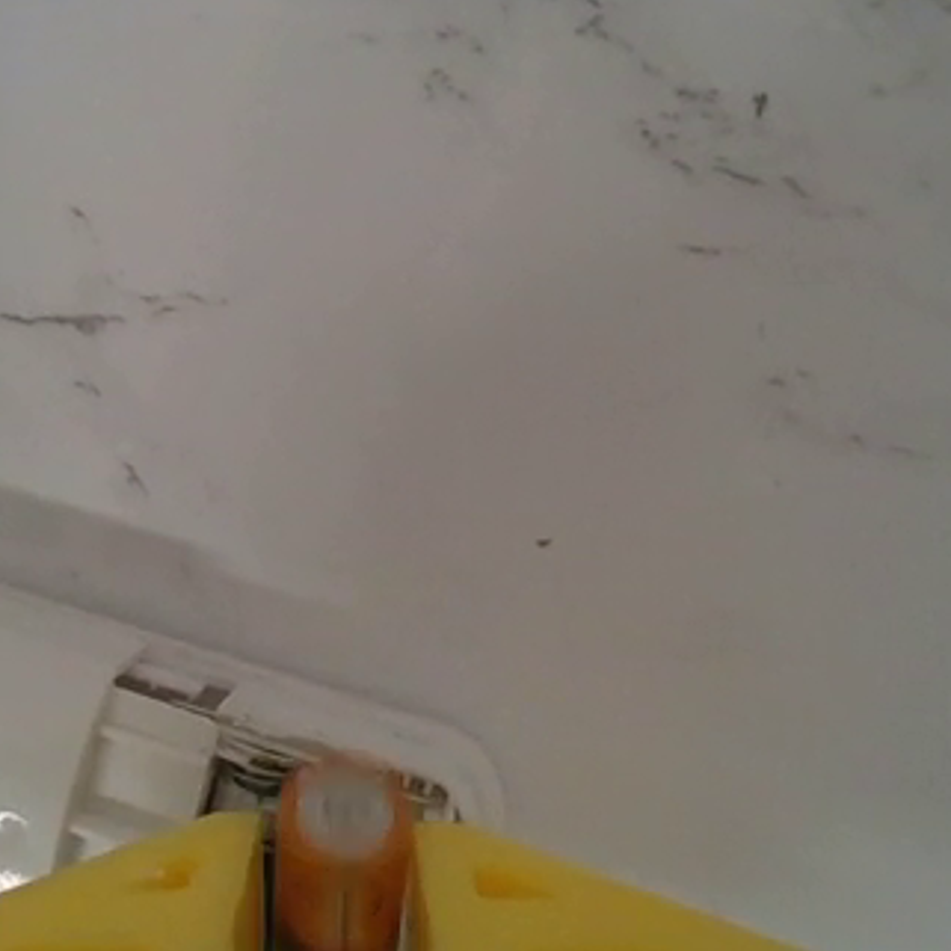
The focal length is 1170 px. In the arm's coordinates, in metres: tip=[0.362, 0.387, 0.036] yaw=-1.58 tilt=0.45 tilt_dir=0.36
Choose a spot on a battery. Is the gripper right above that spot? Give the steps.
Battery: pixel (345, 857)
Where the gripper would land: (335, 877)
Gap right in the image: about 0.003 m
Gap up in the image: about 0.006 m
Image right, in the arm's axes = (cos(yaw), sin(yaw)) = (cos(-1.58), sin(-1.58)) = (-0.009, -1.000)
Image up, in the arm's axes = (-sin(yaw), cos(yaw)) = (1.000, -0.009)
Move = gap right * image right + gap up * image up = 0.003 * (-0.009, -1.000) + 0.006 * (1.000, -0.009) = (0.006, -0.003) m
New position = tip + move = (0.362, 0.387) + (0.006, -0.003) = (0.368, 0.384) m
Length of the move = sqrt(0.006^2 + (-0.003)^2) = 0.007 m
Lined up (within 0.02 m)? 0.007 < 0.02, so yes
